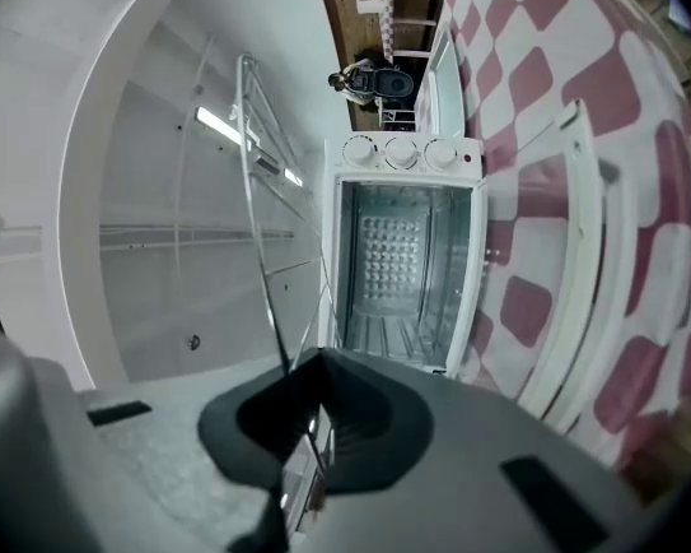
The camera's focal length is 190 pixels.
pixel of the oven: (401, 250)
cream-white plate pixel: not visible
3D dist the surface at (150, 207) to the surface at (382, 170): 9.3ft
